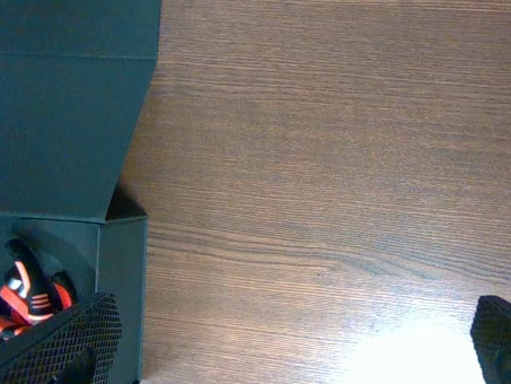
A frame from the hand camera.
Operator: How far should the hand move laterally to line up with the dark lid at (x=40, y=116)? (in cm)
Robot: 25.4 cm left.
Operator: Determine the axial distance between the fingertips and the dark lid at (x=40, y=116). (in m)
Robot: Still 0.277 m.
